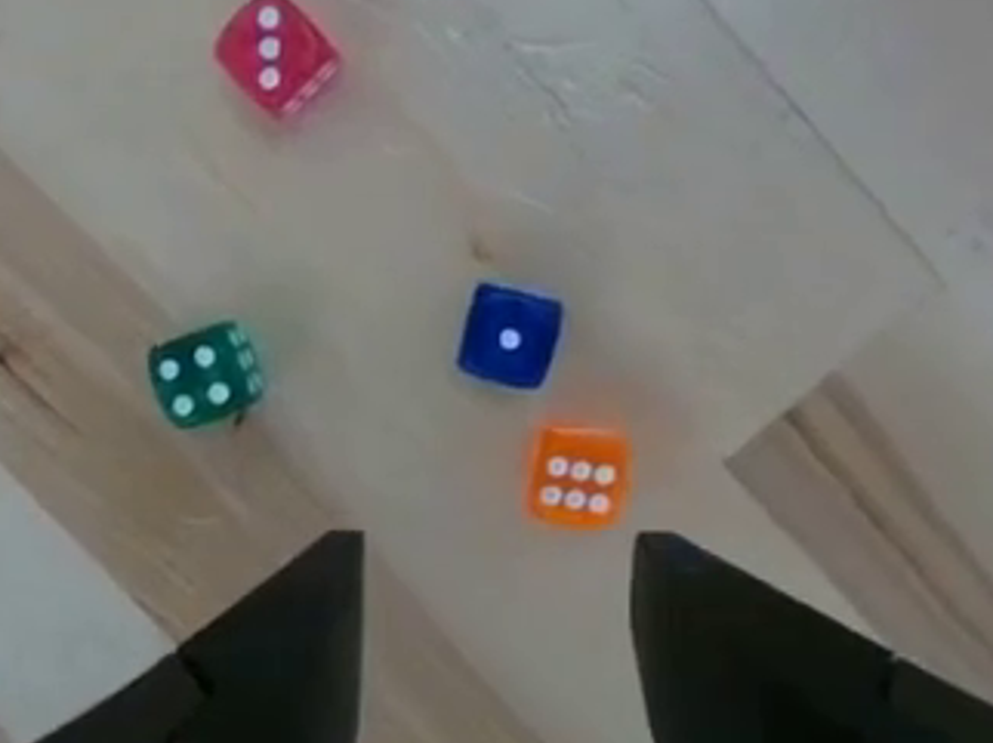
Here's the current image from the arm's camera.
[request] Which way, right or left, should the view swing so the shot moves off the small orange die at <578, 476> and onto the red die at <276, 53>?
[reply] left
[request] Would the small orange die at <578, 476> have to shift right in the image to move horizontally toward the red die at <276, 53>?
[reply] no
